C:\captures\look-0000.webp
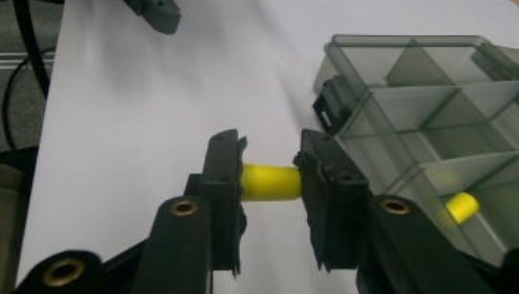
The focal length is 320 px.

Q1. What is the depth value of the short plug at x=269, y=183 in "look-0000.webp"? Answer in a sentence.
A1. The z-distance from the camera to the short plug at x=269, y=183 in "look-0000.webp" is 10.0 centimetres.

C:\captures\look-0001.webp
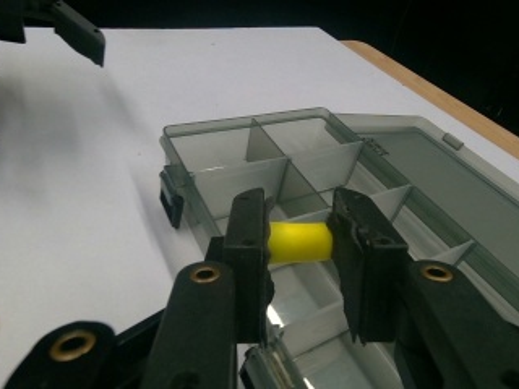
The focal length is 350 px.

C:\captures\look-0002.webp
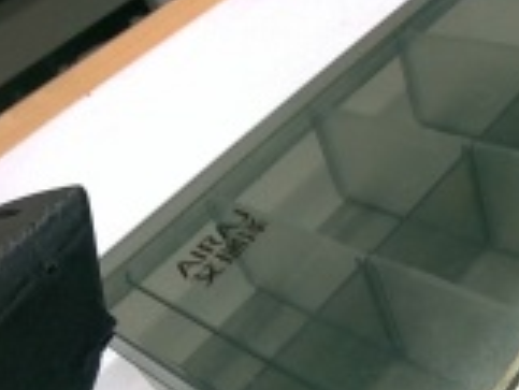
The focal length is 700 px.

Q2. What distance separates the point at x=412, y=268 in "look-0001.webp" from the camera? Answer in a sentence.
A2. The camera depth at the point at x=412, y=268 in "look-0001.webp" is 7.0 centimetres.

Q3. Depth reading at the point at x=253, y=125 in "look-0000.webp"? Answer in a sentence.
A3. The distance between the lens and the point at x=253, y=125 in "look-0000.webp" is 19.9 centimetres.

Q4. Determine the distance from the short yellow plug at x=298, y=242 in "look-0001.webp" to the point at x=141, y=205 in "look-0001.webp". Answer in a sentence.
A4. The segment joining the short yellow plug at x=298, y=242 in "look-0001.webp" and the point at x=141, y=205 in "look-0001.webp" has a length of 15.8 centimetres.

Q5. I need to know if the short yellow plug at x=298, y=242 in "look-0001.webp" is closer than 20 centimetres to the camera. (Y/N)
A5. Y

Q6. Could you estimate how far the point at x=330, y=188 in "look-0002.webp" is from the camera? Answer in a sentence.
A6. The point at x=330, y=188 in "look-0002.webp" lies at roughly 25.1 centimetres from the camera.

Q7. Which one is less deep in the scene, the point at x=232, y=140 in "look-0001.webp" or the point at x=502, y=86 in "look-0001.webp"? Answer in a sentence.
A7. Of the point at x=502, y=86 in "look-0001.webp" and the point at x=232, y=140 in "look-0001.webp", the one nearer the lens is the point at x=232, y=140 in "look-0001.webp".

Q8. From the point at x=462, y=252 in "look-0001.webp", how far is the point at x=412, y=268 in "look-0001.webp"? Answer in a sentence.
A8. The estimated distance from the point at x=412, y=268 in "look-0001.webp" to the point at x=462, y=252 in "look-0001.webp" is 14.5 centimetres.

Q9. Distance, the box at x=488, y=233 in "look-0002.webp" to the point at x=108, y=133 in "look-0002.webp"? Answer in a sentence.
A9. Measured in 3D, the distance from the box at x=488, y=233 in "look-0002.webp" to the point at x=108, y=133 in "look-0002.webp" is 22.0 centimetres.

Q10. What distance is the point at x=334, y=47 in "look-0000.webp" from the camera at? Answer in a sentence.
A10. The camera sees the point at x=334, y=47 in "look-0000.webp" at a depth of 19.4 centimetres.

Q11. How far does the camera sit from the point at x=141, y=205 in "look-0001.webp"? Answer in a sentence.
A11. The point at x=141, y=205 in "look-0001.webp" has a depth from the camera of 23.0 centimetres.

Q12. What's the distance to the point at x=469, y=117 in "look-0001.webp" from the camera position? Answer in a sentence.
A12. Along the camera's viewing axis, the point at x=469, y=117 in "look-0001.webp" is 44.8 centimetres out.

